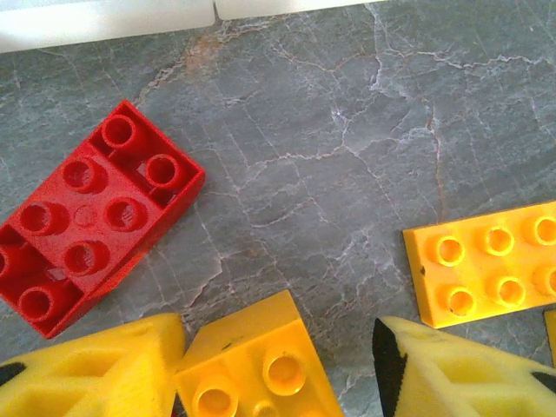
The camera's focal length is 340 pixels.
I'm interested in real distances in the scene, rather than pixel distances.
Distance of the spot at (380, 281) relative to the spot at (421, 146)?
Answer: 4.9 centimeters
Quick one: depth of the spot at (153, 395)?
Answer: 7.4 centimeters
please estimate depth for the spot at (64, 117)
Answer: 11.5 centimeters
